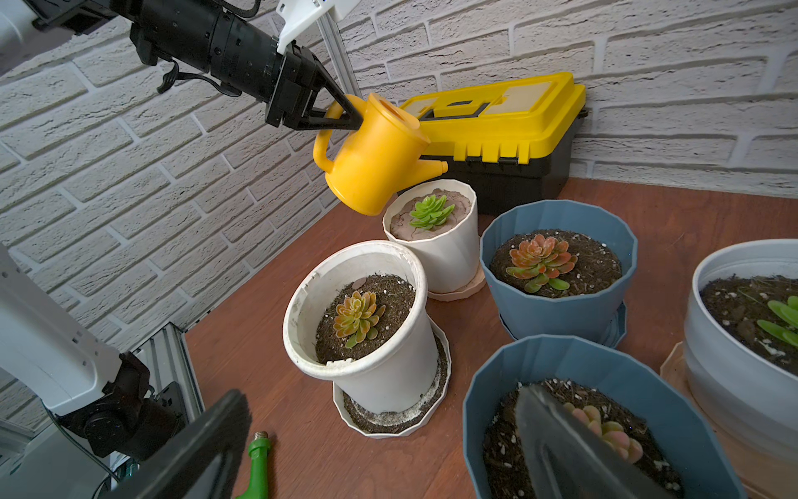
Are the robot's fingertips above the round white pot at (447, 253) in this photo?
No.

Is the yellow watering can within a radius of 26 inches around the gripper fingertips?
yes

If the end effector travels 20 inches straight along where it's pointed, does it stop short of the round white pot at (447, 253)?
no

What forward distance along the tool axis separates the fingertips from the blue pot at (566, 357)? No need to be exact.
The remaining forward travel before the fingers are even with the blue pot at (566, 357) is 4 inches.

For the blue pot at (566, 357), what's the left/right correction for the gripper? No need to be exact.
The off-center distance of the blue pot at (566, 357) from the gripper centerline is 6 inches right.

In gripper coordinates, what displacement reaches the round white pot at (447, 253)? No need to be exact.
The fingertips will meet the round white pot at (447, 253) after a gripper-frame move of 3 inches right, 3 inches down and 10 inches forward.

